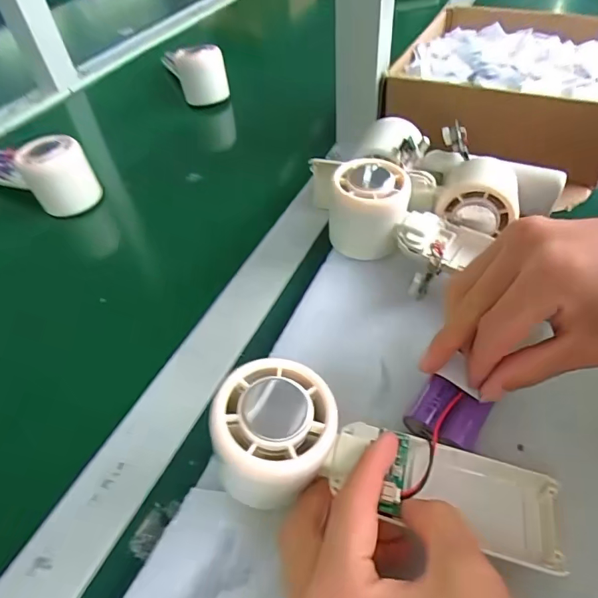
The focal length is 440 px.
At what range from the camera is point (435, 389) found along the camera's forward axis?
0.800 ft

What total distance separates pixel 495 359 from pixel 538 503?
70mm

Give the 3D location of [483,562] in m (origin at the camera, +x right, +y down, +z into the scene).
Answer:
(0.062, 0.089, 0.150)

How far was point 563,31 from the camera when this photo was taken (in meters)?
0.477

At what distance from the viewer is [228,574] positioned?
206 mm

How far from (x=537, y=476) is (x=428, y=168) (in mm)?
244

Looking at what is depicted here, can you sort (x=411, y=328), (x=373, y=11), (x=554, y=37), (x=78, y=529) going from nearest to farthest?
1. (x=78, y=529)
2. (x=411, y=328)
3. (x=373, y=11)
4. (x=554, y=37)

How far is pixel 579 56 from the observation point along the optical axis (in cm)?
42.5

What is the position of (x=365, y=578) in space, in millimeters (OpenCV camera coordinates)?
(22, 92, 147)

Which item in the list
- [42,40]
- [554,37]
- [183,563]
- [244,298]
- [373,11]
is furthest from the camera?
[42,40]

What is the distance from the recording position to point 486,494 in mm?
215

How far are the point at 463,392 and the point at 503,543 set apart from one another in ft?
0.236

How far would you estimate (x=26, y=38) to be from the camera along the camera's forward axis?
55.2 centimetres

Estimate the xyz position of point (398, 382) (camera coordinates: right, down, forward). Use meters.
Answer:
(0.060, 0.050, 0.268)

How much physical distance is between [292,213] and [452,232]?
14.1cm

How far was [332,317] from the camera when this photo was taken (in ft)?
0.979

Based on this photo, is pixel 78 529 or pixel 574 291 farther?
pixel 78 529

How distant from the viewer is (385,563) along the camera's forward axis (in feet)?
0.653

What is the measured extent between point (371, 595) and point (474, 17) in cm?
57.2

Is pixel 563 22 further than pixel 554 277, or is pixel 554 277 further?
pixel 563 22

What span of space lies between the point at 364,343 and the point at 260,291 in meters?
0.091

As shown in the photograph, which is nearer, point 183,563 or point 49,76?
point 183,563

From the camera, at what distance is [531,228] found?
199 mm
